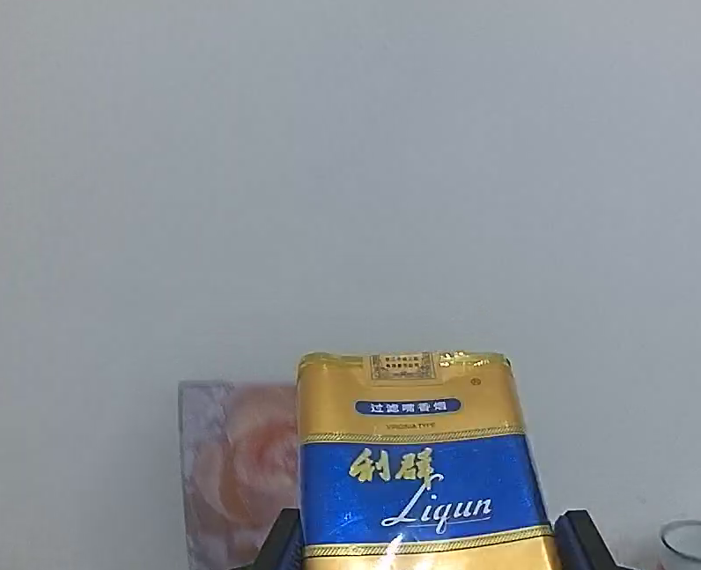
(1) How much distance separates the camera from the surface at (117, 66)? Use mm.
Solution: Roughly 445 millimetres.
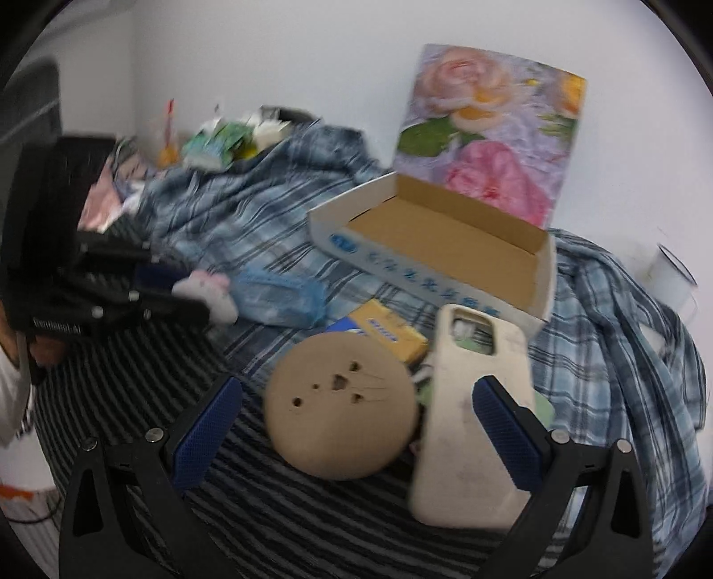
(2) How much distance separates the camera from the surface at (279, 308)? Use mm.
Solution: Roughly 197 millimetres.
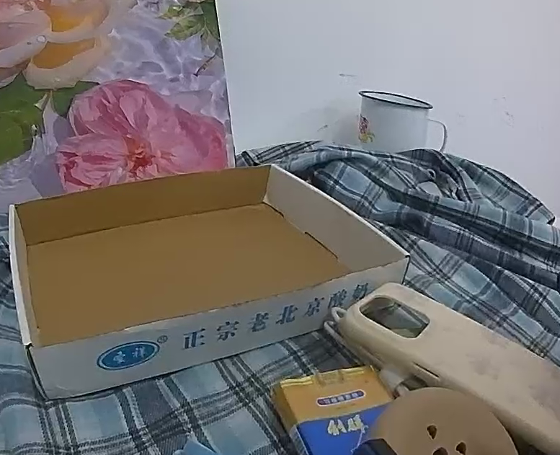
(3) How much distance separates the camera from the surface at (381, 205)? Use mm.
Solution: Roughly 435 millimetres.
